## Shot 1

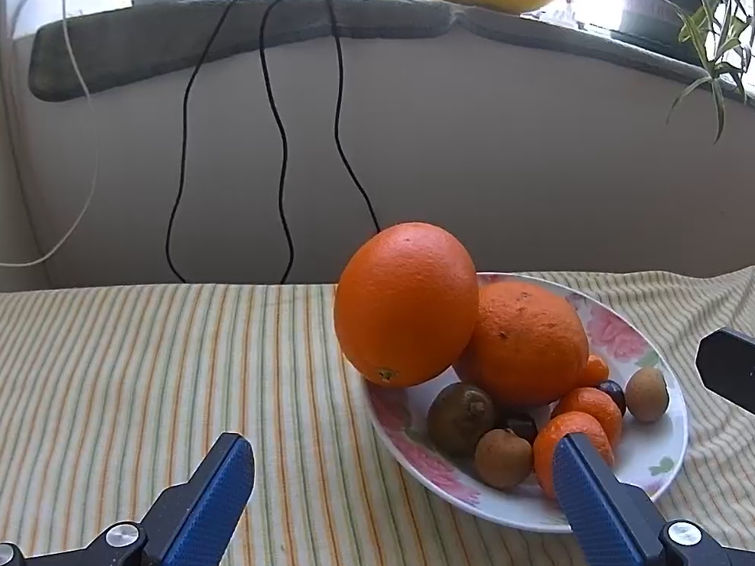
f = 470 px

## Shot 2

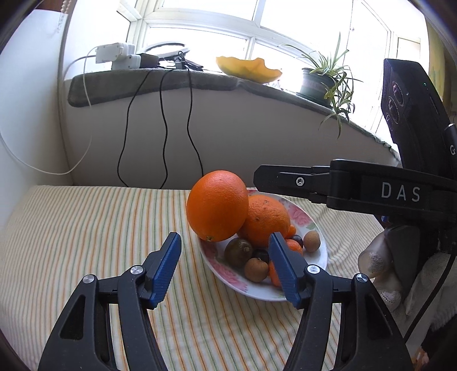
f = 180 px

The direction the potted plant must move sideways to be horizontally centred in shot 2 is left.
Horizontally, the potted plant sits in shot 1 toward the right.
